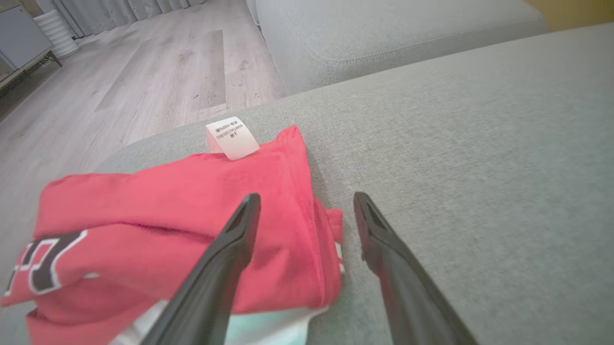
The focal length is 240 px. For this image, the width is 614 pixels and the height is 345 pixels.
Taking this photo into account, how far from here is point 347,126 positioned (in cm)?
22.8

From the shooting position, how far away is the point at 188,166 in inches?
6.95

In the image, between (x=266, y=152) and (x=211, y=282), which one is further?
(x=266, y=152)

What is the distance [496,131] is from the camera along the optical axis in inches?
7.54

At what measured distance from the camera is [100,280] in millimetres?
123

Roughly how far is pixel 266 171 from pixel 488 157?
0.550 feet

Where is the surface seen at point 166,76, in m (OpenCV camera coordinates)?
(-0.843, -0.638, 1.370)

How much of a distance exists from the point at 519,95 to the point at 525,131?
5.9 cm

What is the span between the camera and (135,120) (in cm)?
107.5

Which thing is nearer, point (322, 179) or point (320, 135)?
point (322, 179)

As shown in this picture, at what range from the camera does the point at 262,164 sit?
0.559 feet

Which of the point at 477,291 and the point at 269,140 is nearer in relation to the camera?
the point at 477,291

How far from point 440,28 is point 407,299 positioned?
56.3 centimetres

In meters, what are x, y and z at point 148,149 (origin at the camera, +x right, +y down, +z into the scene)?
(-0.183, -0.039, 0.265)

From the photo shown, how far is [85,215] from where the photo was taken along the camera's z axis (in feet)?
0.445

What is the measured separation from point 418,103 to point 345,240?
17.0cm

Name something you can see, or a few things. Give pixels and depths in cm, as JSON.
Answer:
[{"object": "red garment", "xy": [167, 205], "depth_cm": 13.3}]

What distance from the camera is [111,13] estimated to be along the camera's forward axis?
8.200 feet
